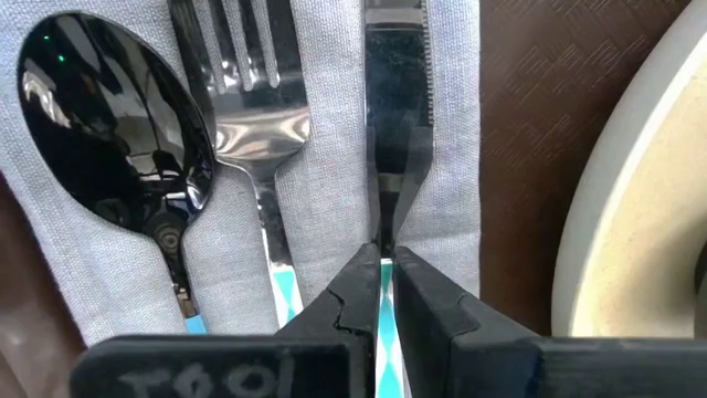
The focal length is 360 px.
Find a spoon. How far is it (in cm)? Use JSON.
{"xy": [114, 119], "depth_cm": 7.7}
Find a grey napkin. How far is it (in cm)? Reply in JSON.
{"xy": [106, 263], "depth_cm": 9.4}
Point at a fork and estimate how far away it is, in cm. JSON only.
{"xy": [244, 75], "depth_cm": 8.5}
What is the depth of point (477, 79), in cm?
9.5
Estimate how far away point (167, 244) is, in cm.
9.6
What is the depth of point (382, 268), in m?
0.107
